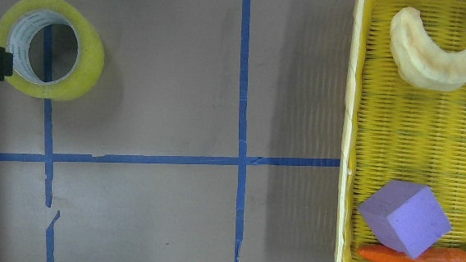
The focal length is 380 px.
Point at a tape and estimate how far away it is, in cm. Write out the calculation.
Pixel: (33, 13)
Edge pixels: (13, 85), (82, 16)
Apparent span = sqrt((82 - 13)^2 + (85 - 16)^2) = 98 px
Real span: about 10.9 cm
Depth = focal length * real span / apparent span = 380 * 10.9 / 98 = 42.3 cm
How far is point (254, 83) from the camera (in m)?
0.471
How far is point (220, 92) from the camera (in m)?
0.472
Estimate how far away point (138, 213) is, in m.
0.489
